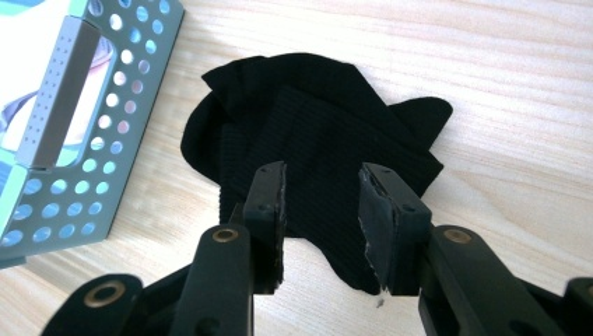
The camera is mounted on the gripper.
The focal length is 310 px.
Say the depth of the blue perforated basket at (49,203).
Around 17.8 cm.
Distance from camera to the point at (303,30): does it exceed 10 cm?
Yes.
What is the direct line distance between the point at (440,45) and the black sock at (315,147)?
Around 10.1 cm.
